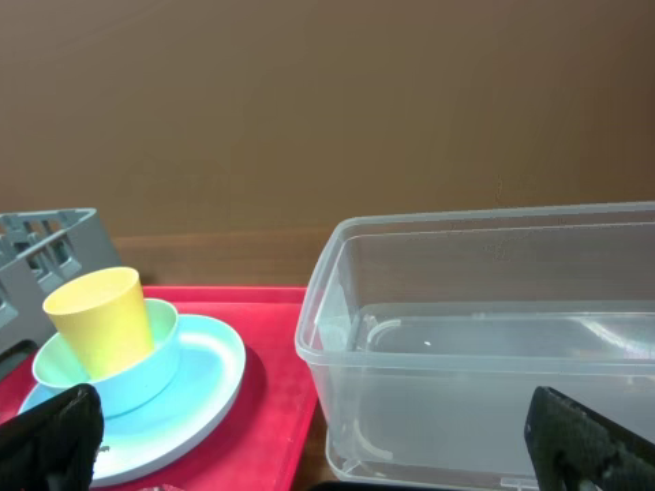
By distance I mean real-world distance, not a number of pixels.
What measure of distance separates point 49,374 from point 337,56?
446 millimetres

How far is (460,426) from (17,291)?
41.7cm

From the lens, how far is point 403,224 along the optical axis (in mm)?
365

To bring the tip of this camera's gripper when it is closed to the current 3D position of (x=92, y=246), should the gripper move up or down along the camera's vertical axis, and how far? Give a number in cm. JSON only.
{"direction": "up", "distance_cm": 3.4}

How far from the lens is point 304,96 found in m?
0.559

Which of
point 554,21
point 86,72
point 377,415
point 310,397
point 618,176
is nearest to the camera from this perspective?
point 377,415

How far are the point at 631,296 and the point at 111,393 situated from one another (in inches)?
16.40

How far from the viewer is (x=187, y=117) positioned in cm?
60.3

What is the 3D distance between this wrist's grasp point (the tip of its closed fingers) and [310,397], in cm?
25.7

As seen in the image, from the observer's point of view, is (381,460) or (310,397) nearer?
(381,460)

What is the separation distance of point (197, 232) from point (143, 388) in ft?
1.235

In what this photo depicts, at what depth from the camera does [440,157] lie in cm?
56.4

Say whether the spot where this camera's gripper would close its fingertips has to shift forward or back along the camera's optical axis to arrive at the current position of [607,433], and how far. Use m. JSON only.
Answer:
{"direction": "back", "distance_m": 0.022}

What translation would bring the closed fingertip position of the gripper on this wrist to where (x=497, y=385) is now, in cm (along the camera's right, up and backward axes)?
(9.1, -3.8, -13.7)

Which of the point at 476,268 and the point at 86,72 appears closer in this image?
the point at 476,268

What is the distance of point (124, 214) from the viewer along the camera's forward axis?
0.700m

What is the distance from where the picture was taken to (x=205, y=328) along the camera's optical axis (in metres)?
0.412

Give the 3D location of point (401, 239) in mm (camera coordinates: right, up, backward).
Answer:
(61, 5, -369)

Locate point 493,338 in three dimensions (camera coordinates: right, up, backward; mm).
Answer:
(137, -77, -369)

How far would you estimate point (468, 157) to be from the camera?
0.558m

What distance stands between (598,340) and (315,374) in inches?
9.49

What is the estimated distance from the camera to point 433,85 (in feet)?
1.726

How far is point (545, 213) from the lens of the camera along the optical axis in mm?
347

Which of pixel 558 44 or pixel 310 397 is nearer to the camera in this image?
pixel 310 397

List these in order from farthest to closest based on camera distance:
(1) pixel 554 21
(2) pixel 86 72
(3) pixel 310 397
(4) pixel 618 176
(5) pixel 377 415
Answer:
(2) pixel 86 72, (4) pixel 618 176, (1) pixel 554 21, (3) pixel 310 397, (5) pixel 377 415

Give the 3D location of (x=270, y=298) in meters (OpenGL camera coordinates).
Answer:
(-0.060, -0.056, -0.468)

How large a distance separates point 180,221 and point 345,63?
0.346m
